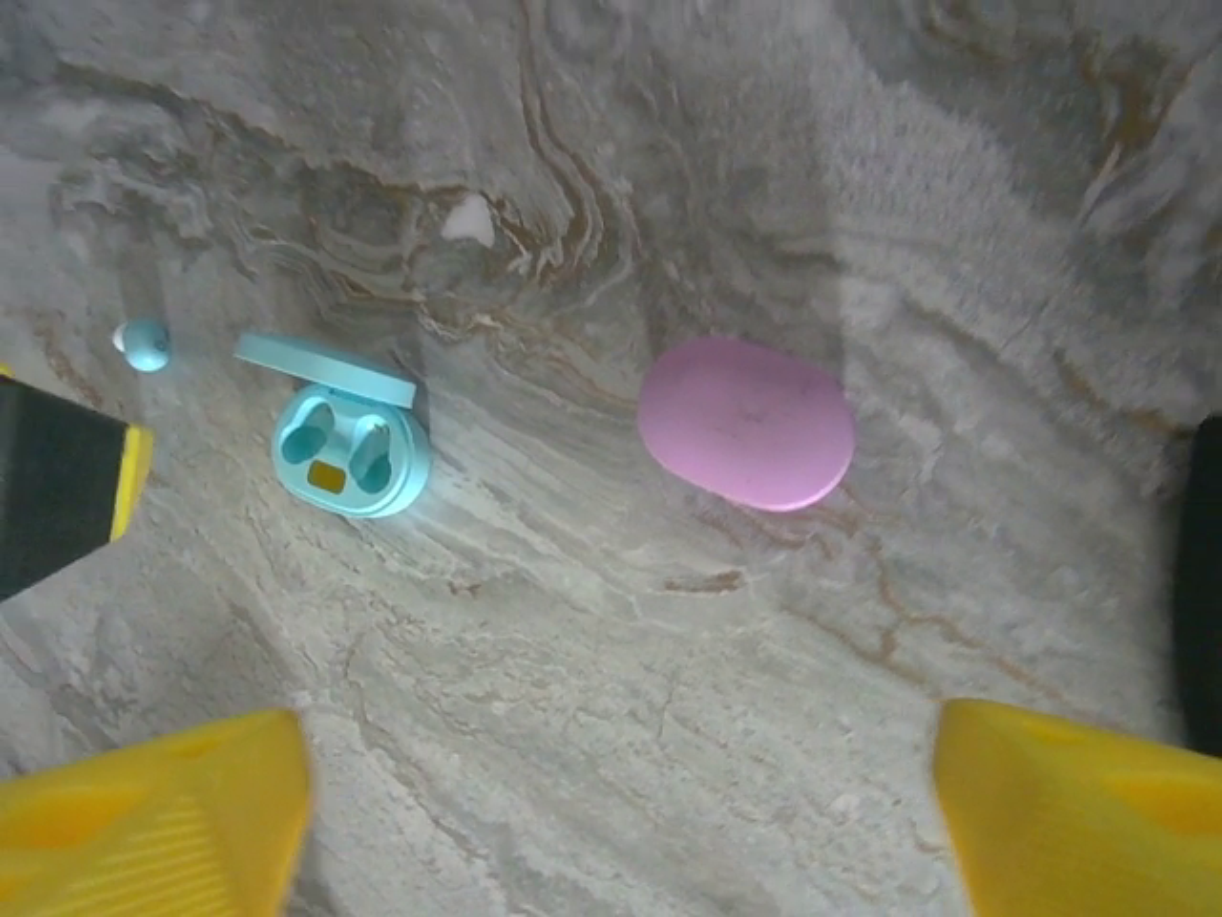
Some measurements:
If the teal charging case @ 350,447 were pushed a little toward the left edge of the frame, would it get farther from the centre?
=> Yes
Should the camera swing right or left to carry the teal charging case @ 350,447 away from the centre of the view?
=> Right
